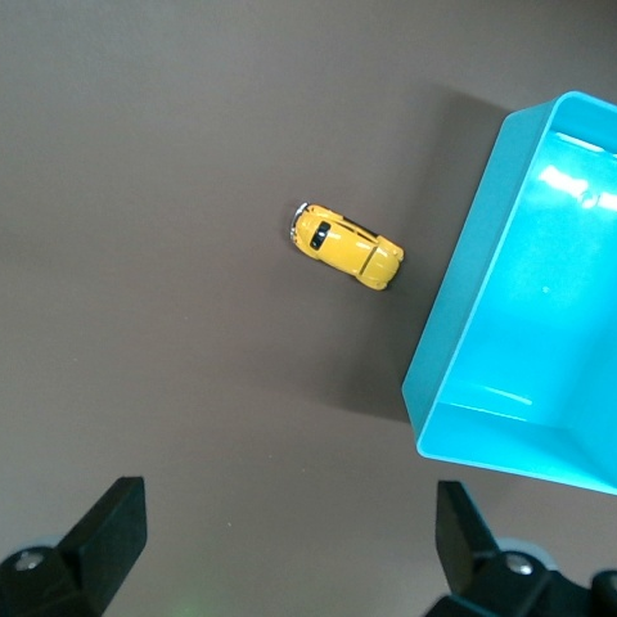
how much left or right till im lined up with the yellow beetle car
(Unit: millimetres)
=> right 9 mm
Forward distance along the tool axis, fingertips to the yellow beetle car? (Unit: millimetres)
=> approx. 295 mm
